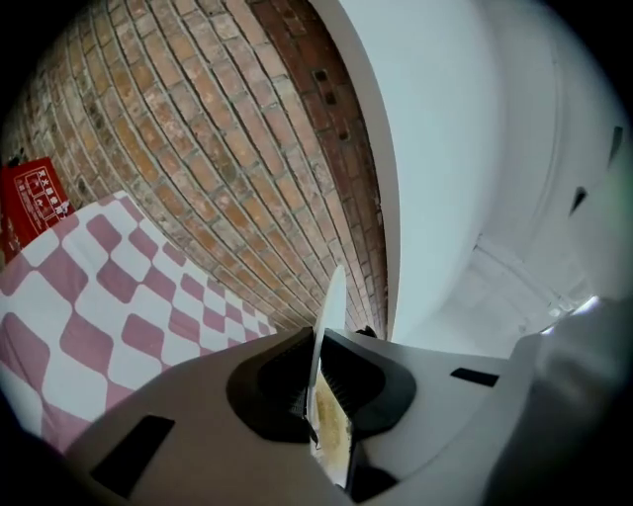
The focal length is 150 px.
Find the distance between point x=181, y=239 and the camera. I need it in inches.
Approximately 14.7 in

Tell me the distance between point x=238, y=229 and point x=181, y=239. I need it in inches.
Approximately 7.4 in

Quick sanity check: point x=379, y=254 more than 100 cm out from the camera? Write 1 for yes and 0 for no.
0

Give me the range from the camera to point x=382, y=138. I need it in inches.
Approximately 13.3 in

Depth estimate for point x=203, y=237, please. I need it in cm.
Approximately 40.1 cm

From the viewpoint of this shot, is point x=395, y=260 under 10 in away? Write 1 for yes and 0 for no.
0

